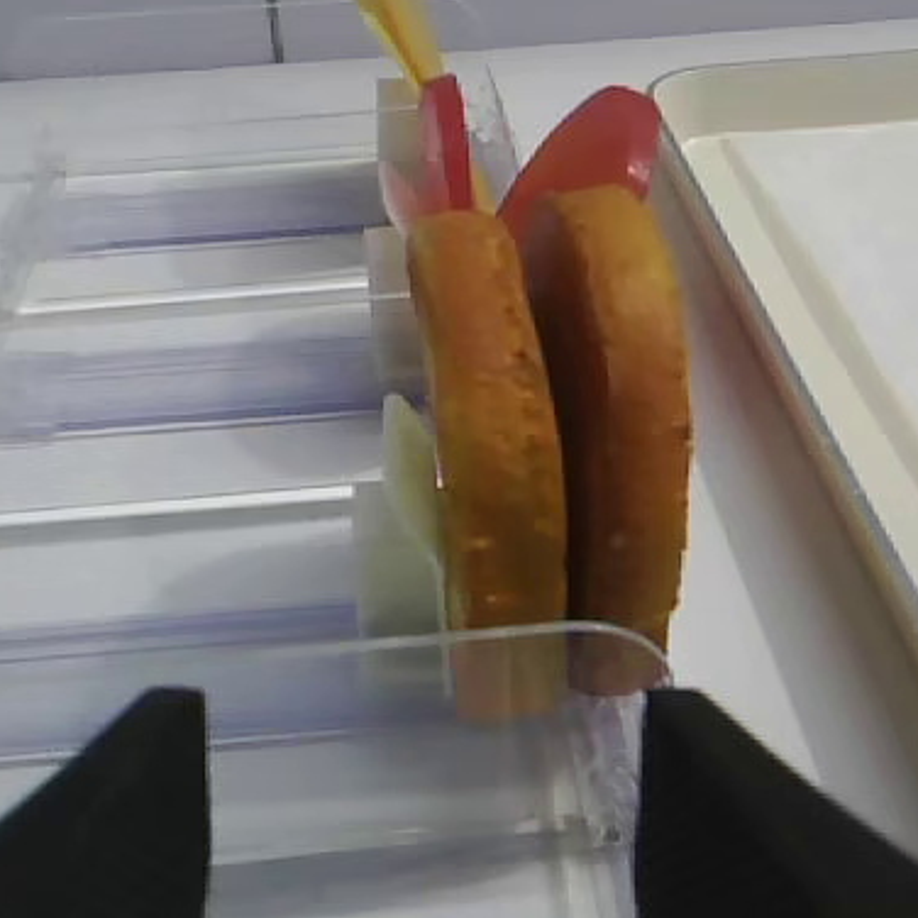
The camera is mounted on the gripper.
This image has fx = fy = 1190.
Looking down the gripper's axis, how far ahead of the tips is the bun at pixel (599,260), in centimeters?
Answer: Looks like 10.3 centimeters.
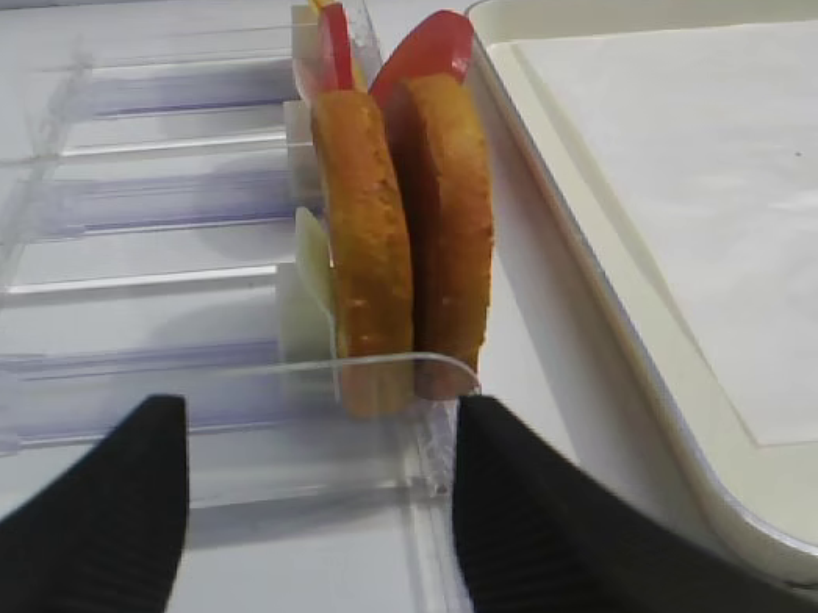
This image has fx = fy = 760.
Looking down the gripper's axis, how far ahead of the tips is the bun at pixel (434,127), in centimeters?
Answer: Looks like 10.1 centimeters.
